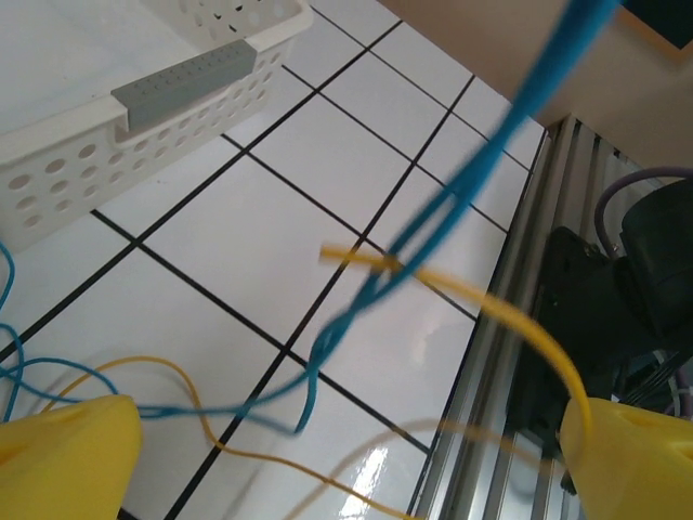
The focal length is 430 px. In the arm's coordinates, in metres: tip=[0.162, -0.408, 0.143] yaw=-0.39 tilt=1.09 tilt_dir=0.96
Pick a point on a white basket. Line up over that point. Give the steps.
White basket: at (70, 152)
Going straight down, the gripper lands at: (234, 483)
Offset right in the image ≈ -0.097 m
Offset up in the image ≈ 0.109 m
Image right, in the arm's axes = (cos(yaw), sin(yaw)) = (cos(-0.39), sin(-0.39)) = (0.925, -0.380)
Image up, in the arm's axes = (-sin(yaw), cos(yaw)) = (0.380, 0.925)
Move = offset right * image right + offset up * image up = -0.097 * (0.925, -0.380) + 0.109 * (0.380, 0.925) = (-0.048, 0.138) m
New position = tip + move = (0.162, -0.408) + (-0.048, 0.138) = (0.114, -0.270) m
Distance to move = sqrt((-0.048)^2 + 0.138^2) = 0.146 m
Lined up before the move (within 0.02 m)? 0.146 >= 0.02, so no
